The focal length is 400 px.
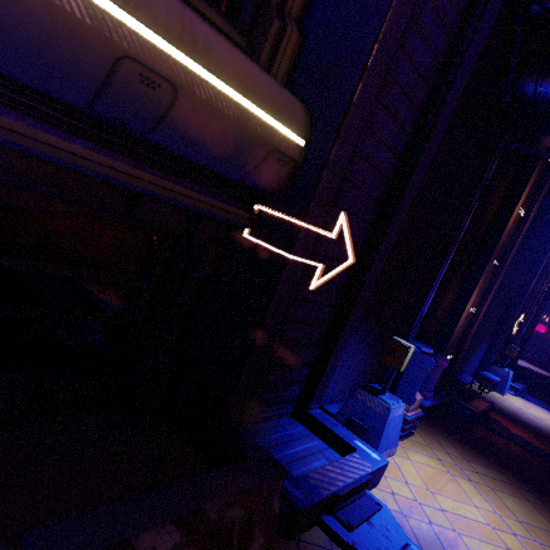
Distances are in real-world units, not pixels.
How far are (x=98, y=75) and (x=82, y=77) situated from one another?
0.12 metres

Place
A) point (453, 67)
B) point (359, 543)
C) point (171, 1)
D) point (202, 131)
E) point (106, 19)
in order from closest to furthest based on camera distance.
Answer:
point (106, 19)
point (171, 1)
point (202, 131)
point (359, 543)
point (453, 67)

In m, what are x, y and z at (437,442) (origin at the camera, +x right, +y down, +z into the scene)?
(3.65, 3.80, 9.08)

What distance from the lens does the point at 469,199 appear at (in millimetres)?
9685

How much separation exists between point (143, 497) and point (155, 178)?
290 centimetres

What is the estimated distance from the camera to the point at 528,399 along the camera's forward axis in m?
18.2

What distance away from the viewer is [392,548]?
488 cm

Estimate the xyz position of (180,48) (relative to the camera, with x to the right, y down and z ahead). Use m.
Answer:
(-0.81, -1.91, 3.44)

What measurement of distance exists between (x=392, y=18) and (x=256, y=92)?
183 centimetres

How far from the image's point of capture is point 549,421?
1590 centimetres

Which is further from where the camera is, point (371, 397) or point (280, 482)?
point (371, 397)

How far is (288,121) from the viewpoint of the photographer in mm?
4644

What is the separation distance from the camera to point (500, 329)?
18.7 meters

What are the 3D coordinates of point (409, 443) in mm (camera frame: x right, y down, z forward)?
(2809, 3546, 8391)

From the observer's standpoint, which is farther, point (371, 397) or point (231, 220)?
point (371, 397)

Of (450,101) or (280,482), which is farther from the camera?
(450,101)

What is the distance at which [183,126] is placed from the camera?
12.5ft

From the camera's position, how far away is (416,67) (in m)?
5.73

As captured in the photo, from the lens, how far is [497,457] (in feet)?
31.8

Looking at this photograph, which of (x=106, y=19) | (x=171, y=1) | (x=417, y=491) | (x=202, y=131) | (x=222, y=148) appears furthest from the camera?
(x=417, y=491)

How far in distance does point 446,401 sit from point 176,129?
997 cm

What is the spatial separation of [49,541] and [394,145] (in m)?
6.04

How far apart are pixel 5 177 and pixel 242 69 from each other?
8.26 feet
